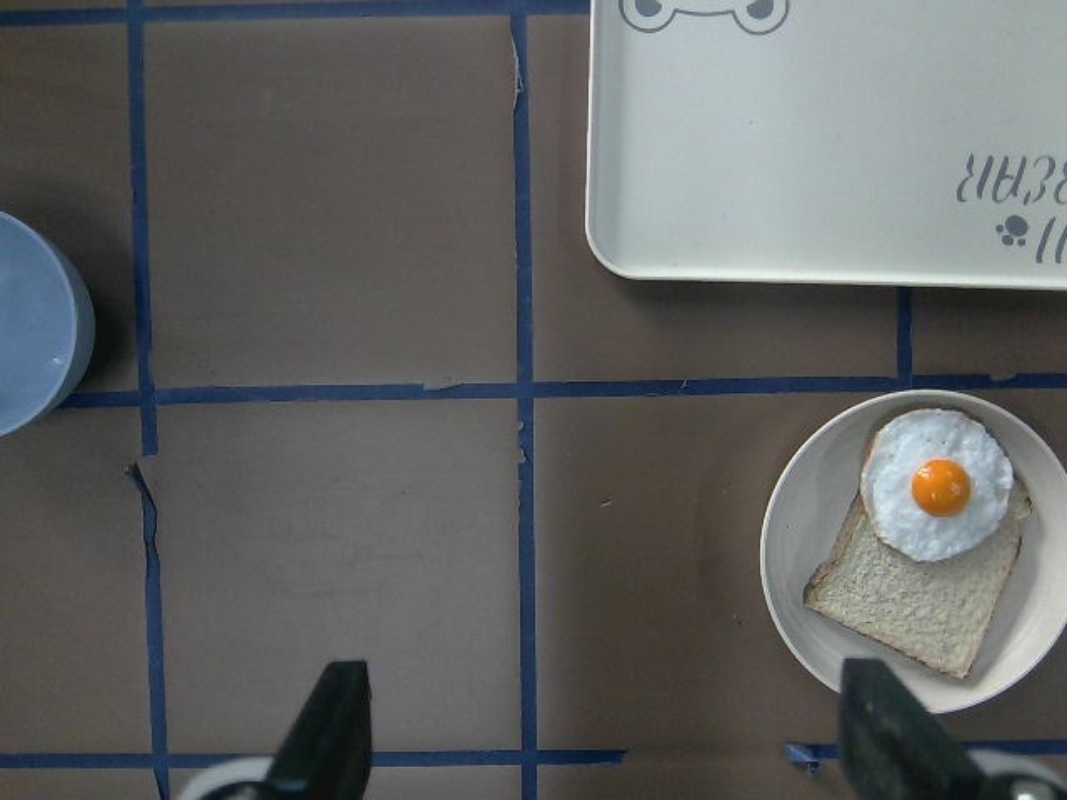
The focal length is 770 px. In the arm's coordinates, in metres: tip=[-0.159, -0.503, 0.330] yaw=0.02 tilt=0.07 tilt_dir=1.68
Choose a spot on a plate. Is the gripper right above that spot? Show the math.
Plate: pixel (812, 492)
Where the gripper would land: (561, 472)
Gap right in the picture ≈ 0.158 m
Gap up in the picture ≈ -0.014 m
Picture right, in the arm's axes = (cos(yaw), sin(yaw)) = (cos(0.02), sin(0.02)) = (1.000, 0.020)
Picture up, in the arm's axes = (-sin(yaw), cos(yaw)) = (-0.020, 1.000)
Move = gap right × picture right + gap up × picture up = 0.158 × (1.000, 0.020) + (-0.014) × (-0.020, 1.000) = (0.158, -0.011) m
Goal = tip + move = (-0.159, -0.503) + (0.158, -0.011) = (-0.001, -0.514) m
Length of the move = √(0.158² + (-0.011)²) = 0.158 m
Lined up (within 0.02 m)? 0.158 ≥ 0.02, so no
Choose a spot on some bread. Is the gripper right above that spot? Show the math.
Bread: pixel (927, 609)
Where the gripper would land: (561, 472)
Gap right in the picture ≈ 0.225 m
Gap up in the picture ≈ -0.086 m
Picture right, in the arm's axes = (cos(yaw), sin(yaw)) = (cos(0.02), sin(0.02)) = (1.000, 0.020)
Picture up, in the arm's axes = (-sin(yaw), cos(yaw)) = (-0.020, 1.000)
Move = gap right × picture right + gap up × picture up = 0.225 × (1.000, 0.020) + (-0.086) × (-0.020, 1.000) = (0.227, -0.081) m
Goal = tip + move = (-0.159, -0.503) + (0.227, -0.081) = (0.068, -0.584) m
Length of the move = √(0.227² + (-0.081)²) = 0.241 m
Lined up (within 0.02 m)? 0.241 ≥ 0.02, so no
